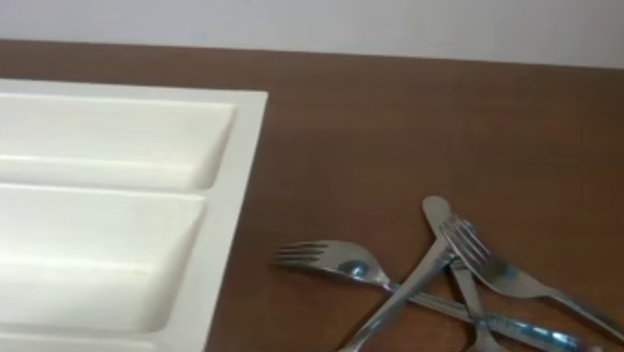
> What distance separates the spot at <286, 52> from the spot at <224, 94>, in centimeters?
21.2 cm
> Need depth of the spot at <286, 52> from the camera. Answer in centimeters.
59.6 cm
> What's the camera's distance to the spot at <383, 263>, in centimeters?
34.3 cm
> i need the depth for the spot at <224, 94>
Answer in centimeters.
39.8 cm
> Depth estimate for the spot at <394, 310>, please. Answer in centimeters.
31.1 cm
